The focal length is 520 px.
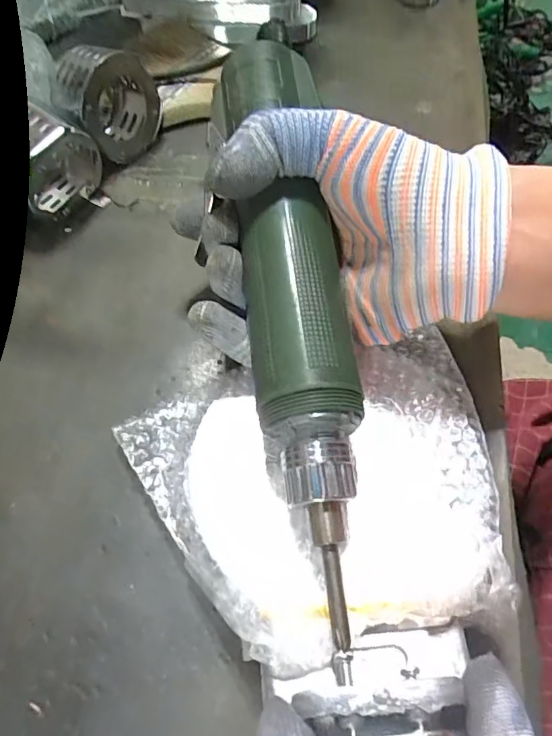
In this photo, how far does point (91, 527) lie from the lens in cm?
21.9

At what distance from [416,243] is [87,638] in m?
0.194

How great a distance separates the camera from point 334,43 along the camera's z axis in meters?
0.393

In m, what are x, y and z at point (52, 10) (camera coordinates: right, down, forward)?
(-0.170, -0.273, 0.396)

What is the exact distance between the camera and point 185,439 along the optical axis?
0.716 feet

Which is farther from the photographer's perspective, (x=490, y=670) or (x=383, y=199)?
(x=383, y=199)

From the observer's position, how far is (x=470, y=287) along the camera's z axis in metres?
0.189

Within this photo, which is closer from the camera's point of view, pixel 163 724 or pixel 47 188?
pixel 163 724

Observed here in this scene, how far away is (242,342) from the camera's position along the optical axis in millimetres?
213

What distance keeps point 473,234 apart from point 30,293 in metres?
0.225

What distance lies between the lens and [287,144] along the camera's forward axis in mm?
194

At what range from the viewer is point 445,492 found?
0.670ft

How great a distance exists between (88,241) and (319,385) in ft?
0.627

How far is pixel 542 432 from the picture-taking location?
0.372 meters

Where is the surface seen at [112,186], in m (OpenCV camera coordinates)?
(-0.101, -0.112, 0.319)

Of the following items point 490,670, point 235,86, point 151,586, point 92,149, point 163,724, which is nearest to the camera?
point 490,670

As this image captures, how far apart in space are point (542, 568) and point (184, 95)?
0.376m

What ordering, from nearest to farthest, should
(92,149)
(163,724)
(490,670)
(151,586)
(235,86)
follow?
(490,670), (163,724), (151,586), (235,86), (92,149)

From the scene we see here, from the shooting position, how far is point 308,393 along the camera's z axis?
17.5 cm

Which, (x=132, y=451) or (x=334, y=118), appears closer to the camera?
(x=334, y=118)

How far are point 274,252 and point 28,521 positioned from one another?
154 millimetres

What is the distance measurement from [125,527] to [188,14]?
0.372 meters

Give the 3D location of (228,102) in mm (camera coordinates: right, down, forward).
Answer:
(-22, -123, 240)
